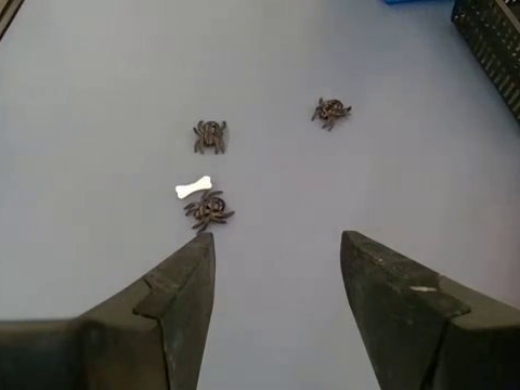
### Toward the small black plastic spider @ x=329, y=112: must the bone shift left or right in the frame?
Right

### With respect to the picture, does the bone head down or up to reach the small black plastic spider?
Up

